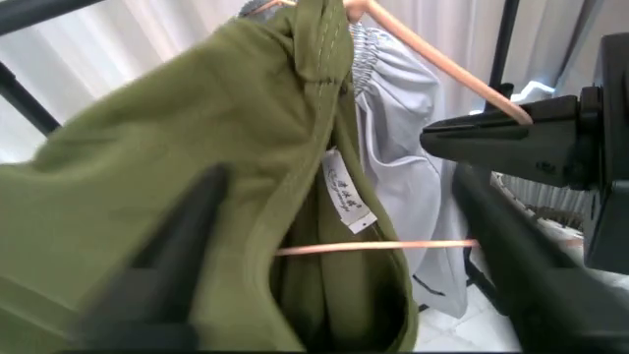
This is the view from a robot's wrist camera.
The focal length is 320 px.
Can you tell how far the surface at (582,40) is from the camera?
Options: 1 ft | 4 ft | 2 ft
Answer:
4 ft
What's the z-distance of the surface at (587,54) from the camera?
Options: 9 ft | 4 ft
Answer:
4 ft
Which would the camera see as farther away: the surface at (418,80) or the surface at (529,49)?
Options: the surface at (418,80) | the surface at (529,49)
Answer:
the surface at (529,49)
